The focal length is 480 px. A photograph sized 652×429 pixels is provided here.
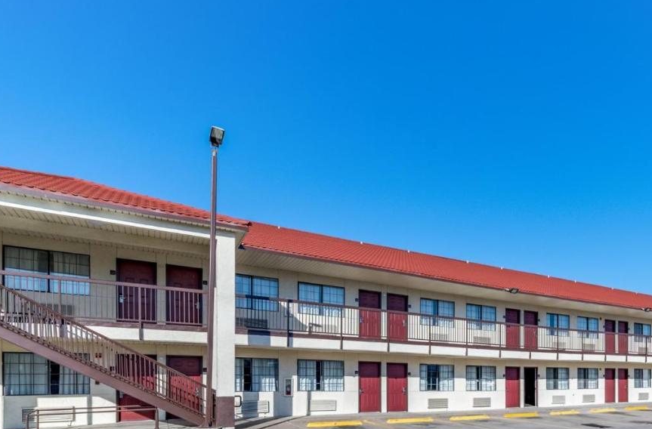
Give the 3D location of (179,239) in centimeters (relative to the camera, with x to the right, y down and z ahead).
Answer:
(-476, 84, 1518)

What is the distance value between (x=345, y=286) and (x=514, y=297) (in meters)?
10.2

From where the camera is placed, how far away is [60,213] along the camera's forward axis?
468 inches

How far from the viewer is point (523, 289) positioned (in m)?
25.7

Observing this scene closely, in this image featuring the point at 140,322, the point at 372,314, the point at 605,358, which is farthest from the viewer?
the point at 605,358

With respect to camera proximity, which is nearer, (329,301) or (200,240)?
(200,240)

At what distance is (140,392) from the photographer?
11430 millimetres

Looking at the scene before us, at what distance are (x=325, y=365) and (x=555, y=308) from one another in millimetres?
16140

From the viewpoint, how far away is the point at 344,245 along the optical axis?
24320 mm

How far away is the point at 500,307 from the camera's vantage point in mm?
26242

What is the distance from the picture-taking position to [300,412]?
18324mm

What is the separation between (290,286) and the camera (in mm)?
19219

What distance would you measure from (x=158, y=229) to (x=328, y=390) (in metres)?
10.3

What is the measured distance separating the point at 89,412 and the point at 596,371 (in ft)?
95.2

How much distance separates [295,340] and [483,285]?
33.3 ft

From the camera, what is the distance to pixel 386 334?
19.4 m

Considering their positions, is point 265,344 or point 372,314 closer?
point 265,344

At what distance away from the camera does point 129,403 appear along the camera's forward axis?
592 inches

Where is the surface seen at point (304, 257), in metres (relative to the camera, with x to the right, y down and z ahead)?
(-0.83, 1.61, 17.35)

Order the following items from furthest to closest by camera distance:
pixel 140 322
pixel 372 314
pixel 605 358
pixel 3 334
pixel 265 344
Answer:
1. pixel 605 358
2. pixel 372 314
3. pixel 265 344
4. pixel 140 322
5. pixel 3 334

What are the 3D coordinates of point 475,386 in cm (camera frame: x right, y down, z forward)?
(739, 862, 2412)

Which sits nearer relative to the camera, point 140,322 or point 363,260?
point 140,322

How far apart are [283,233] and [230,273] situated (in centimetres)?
834
